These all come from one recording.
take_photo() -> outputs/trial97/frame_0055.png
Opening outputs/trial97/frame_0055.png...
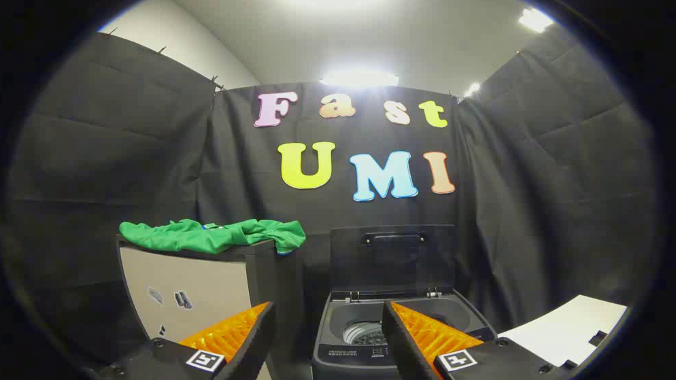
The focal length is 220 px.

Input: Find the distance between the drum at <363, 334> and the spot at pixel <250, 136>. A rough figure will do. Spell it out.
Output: One hundred twenty centimetres.
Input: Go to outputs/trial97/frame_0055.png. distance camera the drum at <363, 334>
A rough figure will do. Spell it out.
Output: Forty-four centimetres.
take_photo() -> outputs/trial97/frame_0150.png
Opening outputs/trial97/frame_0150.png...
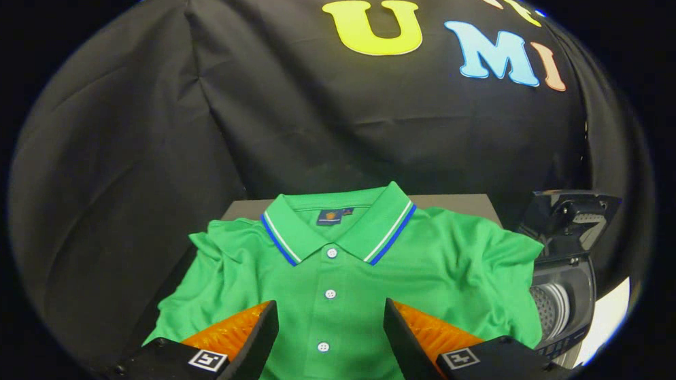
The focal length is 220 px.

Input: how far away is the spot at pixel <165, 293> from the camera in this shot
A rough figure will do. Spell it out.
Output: Forty-two centimetres.
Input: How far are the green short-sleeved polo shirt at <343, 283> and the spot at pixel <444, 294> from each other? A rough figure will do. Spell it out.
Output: Ten centimetres.
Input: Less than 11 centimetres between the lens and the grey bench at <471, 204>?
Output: No.
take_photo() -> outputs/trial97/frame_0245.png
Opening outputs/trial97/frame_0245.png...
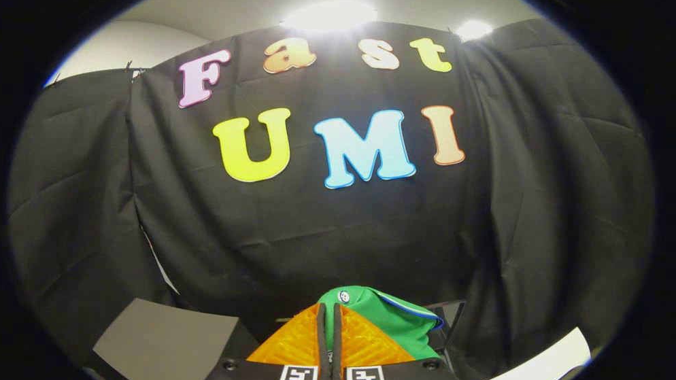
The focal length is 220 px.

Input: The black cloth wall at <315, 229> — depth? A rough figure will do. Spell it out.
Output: Eighty-eight centimetres.
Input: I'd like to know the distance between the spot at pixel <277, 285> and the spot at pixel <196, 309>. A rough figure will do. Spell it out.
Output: Forty-seven centimetres.
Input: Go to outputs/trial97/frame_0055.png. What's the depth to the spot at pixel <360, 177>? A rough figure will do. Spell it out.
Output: One hundred nineteen centimetres.
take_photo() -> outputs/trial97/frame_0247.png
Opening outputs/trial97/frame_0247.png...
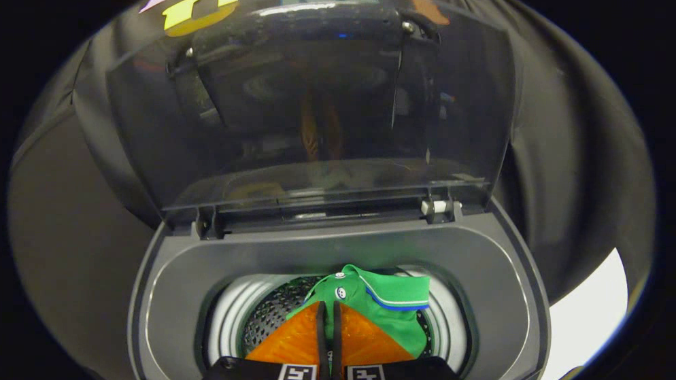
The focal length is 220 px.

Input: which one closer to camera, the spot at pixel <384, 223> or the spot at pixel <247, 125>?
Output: The spot at pixel <247, 125>.
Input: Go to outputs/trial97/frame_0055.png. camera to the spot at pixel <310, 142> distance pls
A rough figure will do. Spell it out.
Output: One hundred twenty-five centimetres.
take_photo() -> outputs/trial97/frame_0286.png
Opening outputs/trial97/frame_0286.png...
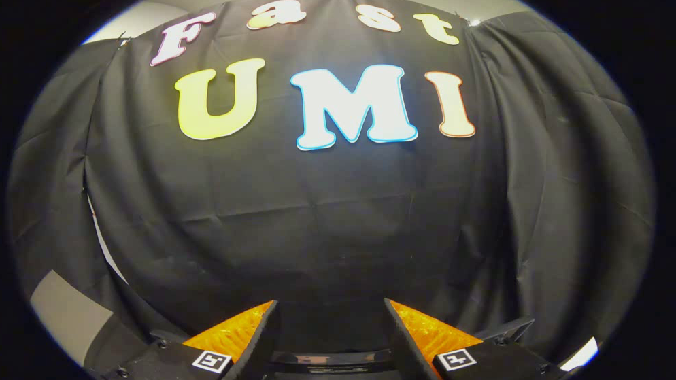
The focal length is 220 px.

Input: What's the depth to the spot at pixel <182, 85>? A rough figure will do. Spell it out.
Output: Fifty-seven centimetres.
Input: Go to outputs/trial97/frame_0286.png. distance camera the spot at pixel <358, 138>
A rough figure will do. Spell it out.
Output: Sixty-seven centimetres.
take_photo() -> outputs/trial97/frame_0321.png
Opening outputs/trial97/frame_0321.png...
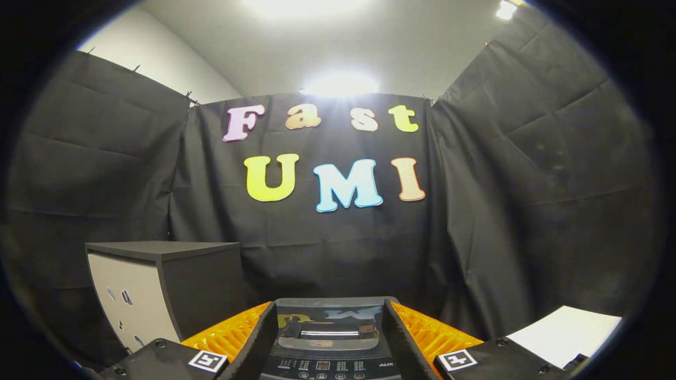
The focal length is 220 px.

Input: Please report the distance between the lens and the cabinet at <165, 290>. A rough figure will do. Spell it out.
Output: Twenty-three centimetres.
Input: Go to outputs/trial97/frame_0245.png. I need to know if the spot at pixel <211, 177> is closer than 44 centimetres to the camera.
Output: No.
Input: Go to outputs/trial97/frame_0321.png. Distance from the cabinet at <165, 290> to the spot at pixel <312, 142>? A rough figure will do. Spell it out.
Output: One hundred twenty-four centimetres.
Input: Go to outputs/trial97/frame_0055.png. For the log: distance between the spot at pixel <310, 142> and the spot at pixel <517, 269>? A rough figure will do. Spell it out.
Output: One hundred thirty-six centimetres.
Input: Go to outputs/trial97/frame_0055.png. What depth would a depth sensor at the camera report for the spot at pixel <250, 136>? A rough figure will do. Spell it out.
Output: One hundred seventeen centimetres.
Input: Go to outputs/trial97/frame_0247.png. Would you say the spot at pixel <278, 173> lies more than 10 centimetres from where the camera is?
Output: Yes.
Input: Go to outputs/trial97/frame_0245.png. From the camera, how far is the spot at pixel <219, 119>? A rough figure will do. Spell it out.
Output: Eighty centimetres.
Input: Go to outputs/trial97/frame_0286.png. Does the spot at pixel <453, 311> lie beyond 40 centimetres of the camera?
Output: Yes.
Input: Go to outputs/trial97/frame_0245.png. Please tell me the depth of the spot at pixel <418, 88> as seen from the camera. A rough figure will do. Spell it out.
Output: Eighty-five centimetres.
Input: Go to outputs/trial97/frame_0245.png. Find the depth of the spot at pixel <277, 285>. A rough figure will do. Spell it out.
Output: Eighty-seven centimetres.
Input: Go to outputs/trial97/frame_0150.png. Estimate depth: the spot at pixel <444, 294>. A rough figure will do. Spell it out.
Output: Sixteen centimetres.
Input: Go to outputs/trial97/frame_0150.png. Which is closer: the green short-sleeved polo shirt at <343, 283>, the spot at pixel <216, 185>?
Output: The green short-sleeved polo shirt at <343, 283>.
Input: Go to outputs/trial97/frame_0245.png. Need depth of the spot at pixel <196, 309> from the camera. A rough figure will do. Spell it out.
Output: Seventy-eight centimetres.
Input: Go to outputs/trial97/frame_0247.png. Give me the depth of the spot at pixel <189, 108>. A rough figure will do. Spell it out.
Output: Fourteen centimetres.
